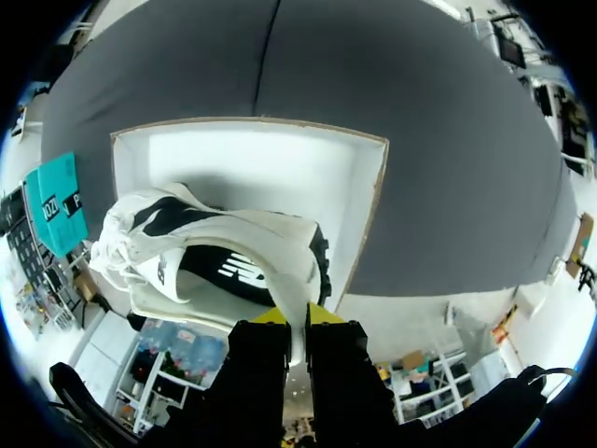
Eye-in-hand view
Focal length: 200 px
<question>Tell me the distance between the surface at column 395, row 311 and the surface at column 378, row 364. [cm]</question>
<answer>Roughly 118.3 cm in a straight line.</answer>
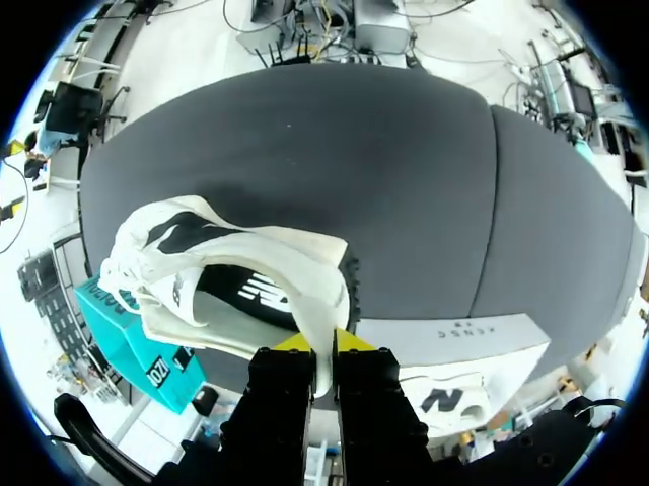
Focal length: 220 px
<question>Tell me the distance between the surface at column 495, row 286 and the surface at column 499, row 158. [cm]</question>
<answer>Roughly 21.4 cm in a straight line.</answer>
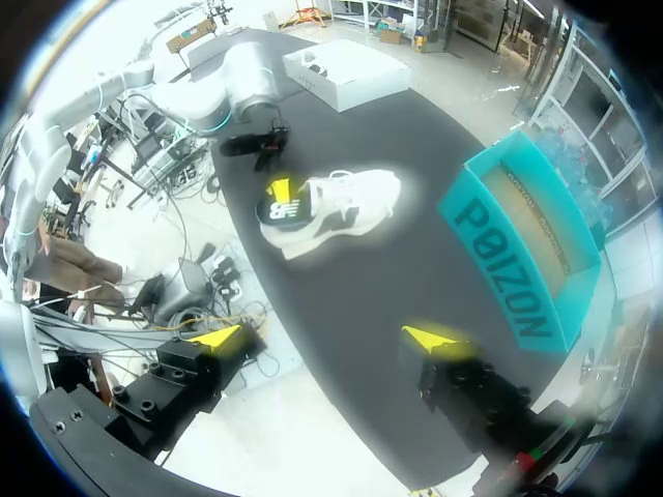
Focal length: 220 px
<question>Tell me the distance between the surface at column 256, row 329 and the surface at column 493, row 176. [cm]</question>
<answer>Roughly 118.4 cm in a straight line.</answer>
